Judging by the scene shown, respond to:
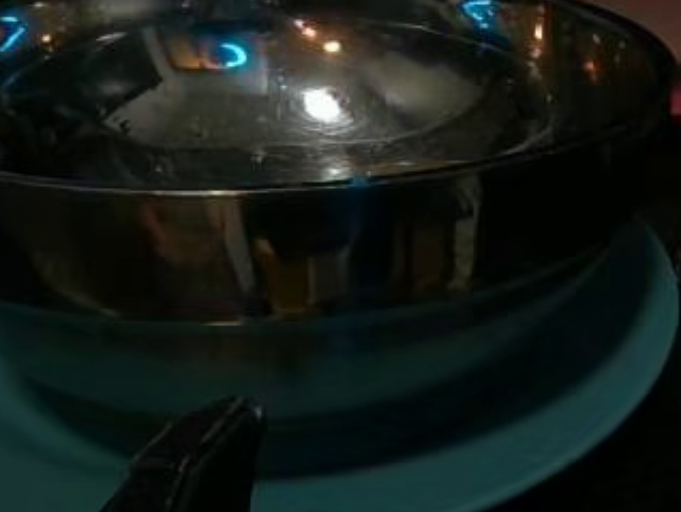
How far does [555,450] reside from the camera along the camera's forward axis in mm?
159

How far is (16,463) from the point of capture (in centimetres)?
17.2

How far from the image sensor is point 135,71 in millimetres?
234

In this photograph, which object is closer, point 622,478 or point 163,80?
point 622,478

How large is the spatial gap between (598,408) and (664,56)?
78mm

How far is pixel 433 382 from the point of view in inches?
6.13

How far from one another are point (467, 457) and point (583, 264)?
4.3 centimetres

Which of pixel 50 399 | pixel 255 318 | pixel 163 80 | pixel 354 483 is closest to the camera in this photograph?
pixel 255 318

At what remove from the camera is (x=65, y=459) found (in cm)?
17.8

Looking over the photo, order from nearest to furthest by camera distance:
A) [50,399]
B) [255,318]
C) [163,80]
1. [255,318]
2. [50,399]
3. [163,80]

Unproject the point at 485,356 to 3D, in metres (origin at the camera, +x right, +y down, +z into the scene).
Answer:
(0.027, 0.018, 0.156)

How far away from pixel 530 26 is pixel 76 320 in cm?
14.4

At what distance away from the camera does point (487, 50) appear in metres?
0.23

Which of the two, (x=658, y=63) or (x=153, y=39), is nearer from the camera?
(x=658, y=63)

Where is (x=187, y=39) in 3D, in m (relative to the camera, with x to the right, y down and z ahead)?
(-0.040, -0.059, 0.242)

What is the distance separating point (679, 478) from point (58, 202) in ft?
0.43

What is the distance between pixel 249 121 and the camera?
0.24 m

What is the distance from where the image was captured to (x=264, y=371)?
0.462ft

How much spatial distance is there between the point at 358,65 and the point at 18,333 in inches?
5.08

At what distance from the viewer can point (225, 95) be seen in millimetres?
240

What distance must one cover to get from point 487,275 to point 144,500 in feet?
0.22

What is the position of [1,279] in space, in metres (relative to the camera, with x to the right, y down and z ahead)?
(-0.051, 0.004, 0.137)

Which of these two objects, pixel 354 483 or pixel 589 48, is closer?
pixel 354 483
